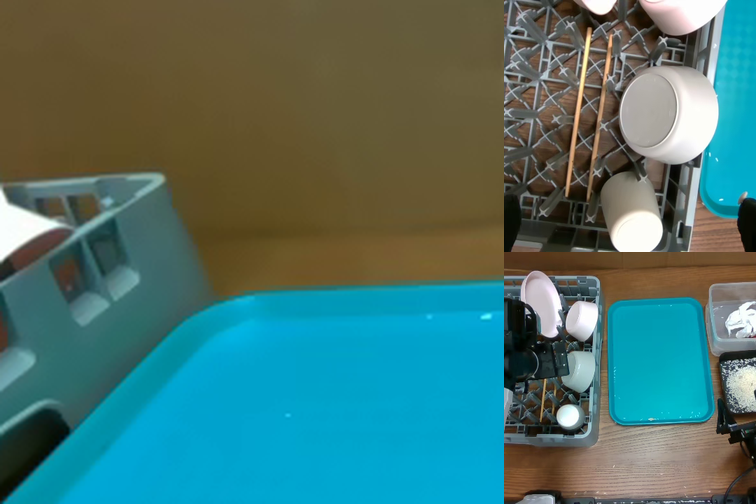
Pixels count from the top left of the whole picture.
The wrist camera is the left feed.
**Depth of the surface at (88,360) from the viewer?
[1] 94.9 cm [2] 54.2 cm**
[2] 54.2 cm

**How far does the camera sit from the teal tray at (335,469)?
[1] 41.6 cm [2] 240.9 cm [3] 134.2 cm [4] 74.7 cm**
[1] 41.6 cm

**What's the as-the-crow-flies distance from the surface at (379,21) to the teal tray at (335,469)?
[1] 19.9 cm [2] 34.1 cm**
[2] 34.1 cm

